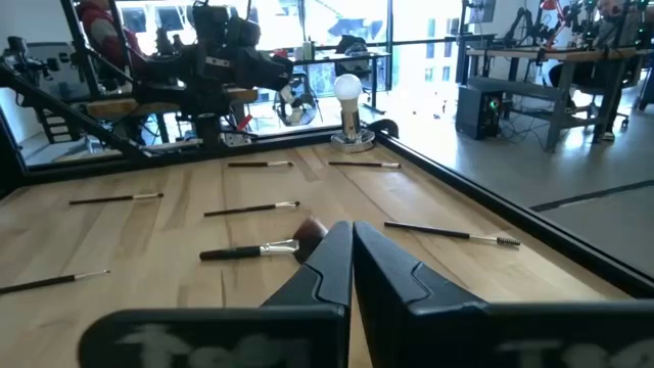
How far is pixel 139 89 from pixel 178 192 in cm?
33.6

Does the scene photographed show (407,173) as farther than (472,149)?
No

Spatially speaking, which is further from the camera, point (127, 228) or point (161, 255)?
point (127, 228)

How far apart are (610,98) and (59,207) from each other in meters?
3.914

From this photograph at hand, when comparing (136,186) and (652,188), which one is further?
(652,188)

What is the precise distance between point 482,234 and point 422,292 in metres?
0.391

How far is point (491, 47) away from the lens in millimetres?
3457

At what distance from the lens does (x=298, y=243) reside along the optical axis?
1.322 ft

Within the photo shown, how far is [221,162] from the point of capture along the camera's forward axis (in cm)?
69.7

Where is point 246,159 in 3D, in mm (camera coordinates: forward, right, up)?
(704, -165, 45)

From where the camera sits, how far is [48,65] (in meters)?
1.586

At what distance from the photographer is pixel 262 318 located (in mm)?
34

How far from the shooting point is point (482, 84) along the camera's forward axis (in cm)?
332.7

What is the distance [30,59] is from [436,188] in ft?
6.005

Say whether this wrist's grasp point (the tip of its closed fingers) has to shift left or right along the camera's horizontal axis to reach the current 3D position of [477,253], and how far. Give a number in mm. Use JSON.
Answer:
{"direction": "right", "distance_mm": 163}

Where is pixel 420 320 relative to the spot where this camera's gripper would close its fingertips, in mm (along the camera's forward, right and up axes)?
(-54, 5, -4)

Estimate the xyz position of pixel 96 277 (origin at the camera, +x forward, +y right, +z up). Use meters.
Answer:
(0.370, -0.256, -0.108)

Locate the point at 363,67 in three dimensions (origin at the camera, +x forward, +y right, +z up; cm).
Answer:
(451.4, 51.6, 153.9)

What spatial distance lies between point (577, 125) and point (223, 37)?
3.422 metres

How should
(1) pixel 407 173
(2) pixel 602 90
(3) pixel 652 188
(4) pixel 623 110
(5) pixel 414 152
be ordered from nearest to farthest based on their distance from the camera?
(1) pixel 407 173 → (5) pixel 414 152 → (3) pixel 652 188 → (2) pixel 602 90 → (4) pixel 623 110

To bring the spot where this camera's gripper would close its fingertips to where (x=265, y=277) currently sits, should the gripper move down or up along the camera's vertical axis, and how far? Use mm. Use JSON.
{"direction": "down", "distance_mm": 84}

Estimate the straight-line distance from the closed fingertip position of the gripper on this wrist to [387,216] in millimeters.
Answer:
360

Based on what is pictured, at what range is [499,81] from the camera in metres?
3.277

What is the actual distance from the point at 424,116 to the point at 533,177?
1971 millimetres

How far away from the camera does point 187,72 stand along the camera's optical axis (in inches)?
24.77

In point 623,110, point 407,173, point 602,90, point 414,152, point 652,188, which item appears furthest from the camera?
point 623,110

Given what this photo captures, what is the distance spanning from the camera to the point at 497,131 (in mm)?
3325
